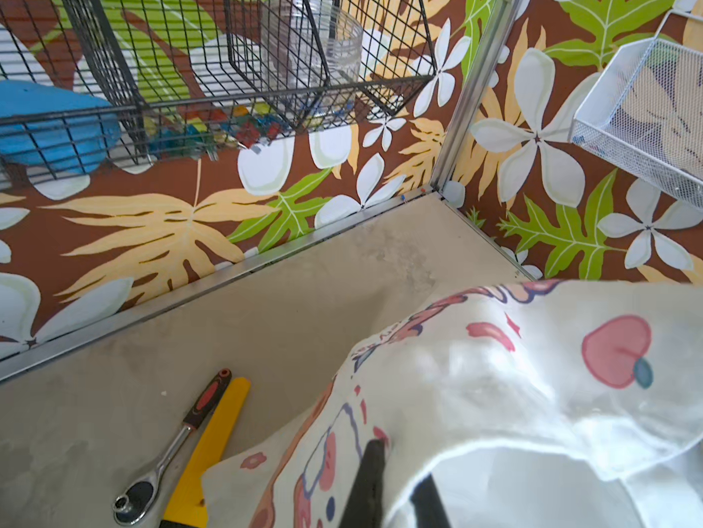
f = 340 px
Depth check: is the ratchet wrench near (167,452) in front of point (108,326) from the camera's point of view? Yes
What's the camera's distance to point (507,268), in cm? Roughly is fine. 63 centimetres
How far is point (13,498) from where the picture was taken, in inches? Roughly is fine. 14 inches
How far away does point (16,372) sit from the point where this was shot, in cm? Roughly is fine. 42 centimetres
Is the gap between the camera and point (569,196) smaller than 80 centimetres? Yes
